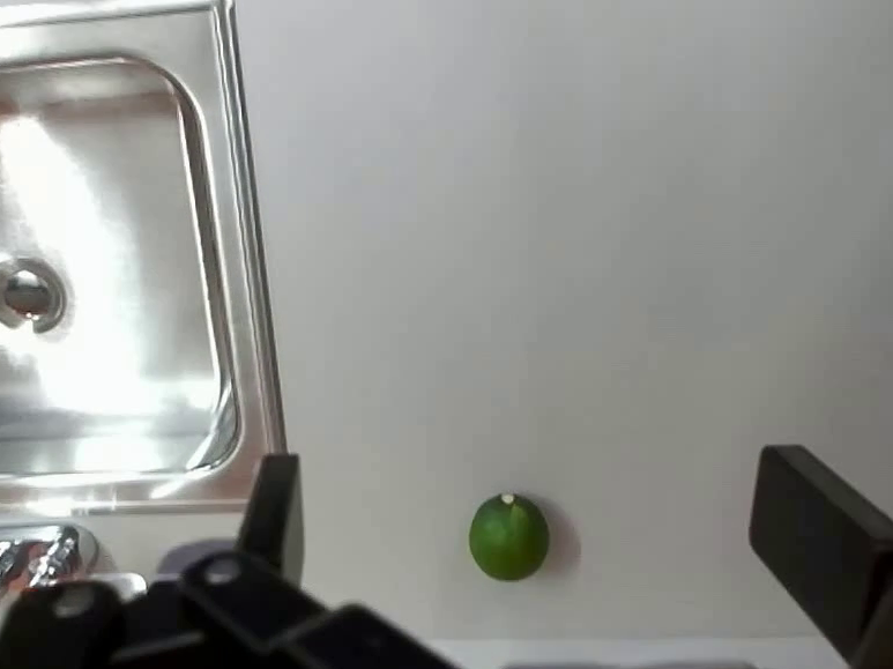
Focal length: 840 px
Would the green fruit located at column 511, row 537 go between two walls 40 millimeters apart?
No.

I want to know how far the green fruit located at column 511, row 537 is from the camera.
Approx. 24.0 inches.

